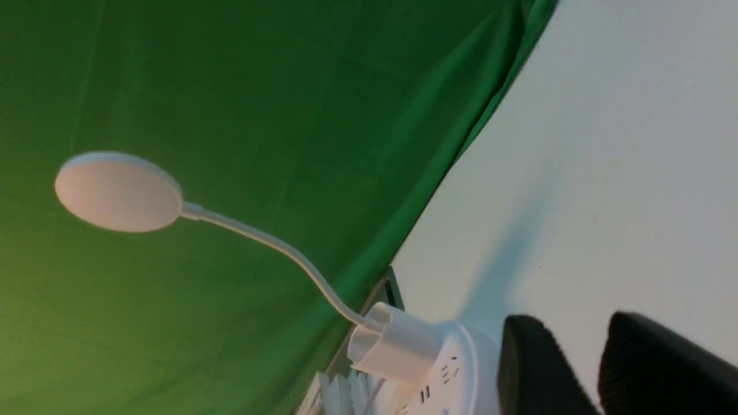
the spot at pixel (51, 104) distance to camera:
59 cm
nearest to cam (the spot at pixel (393, 47)|the spot at pixel (262, 365)):
the spot at pixel (393, 47)
the spot at pixel (528, 328)/the spot at pixel (719, 171) closer to camera:
the spot at pixel (528, 328)
the spot at pixel (620, 163) depth value:
39 cm
range the spot at pixel (262, 365) to the spot at pixel (177, 169):
33 cm
